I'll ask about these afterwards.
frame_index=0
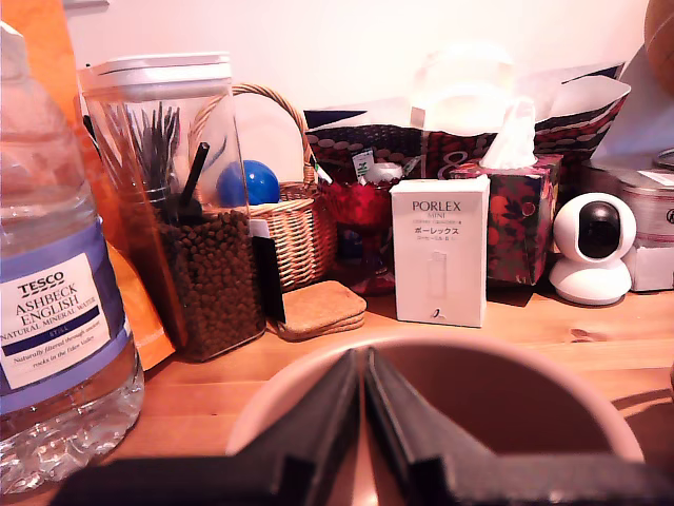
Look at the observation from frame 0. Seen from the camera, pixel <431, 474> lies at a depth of 0.06 metres.
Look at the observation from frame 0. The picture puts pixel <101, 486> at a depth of 0.05 metres.
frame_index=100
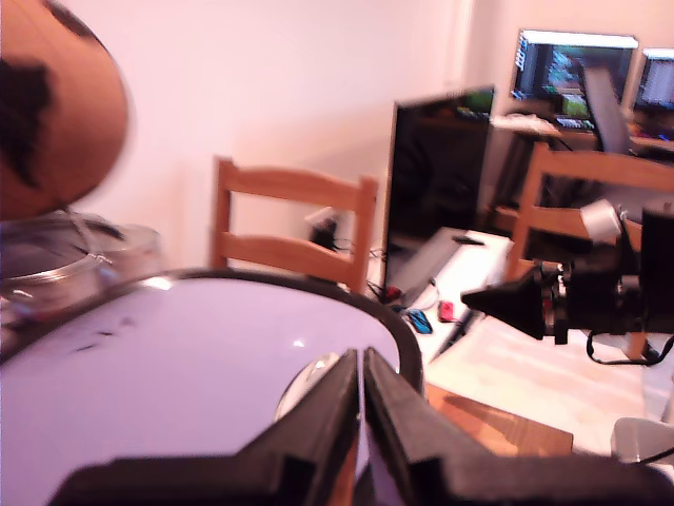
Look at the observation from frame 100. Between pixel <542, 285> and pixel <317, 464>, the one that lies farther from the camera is pixel <542, 285>.
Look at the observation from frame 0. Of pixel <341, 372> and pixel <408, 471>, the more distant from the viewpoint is pixel <341, 372>.
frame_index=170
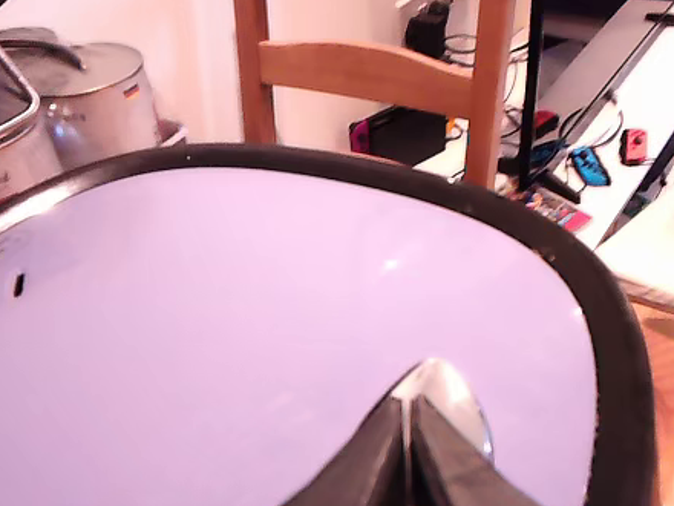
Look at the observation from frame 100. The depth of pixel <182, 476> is 0.06 metres.
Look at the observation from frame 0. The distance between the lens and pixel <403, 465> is 0.08 metres.
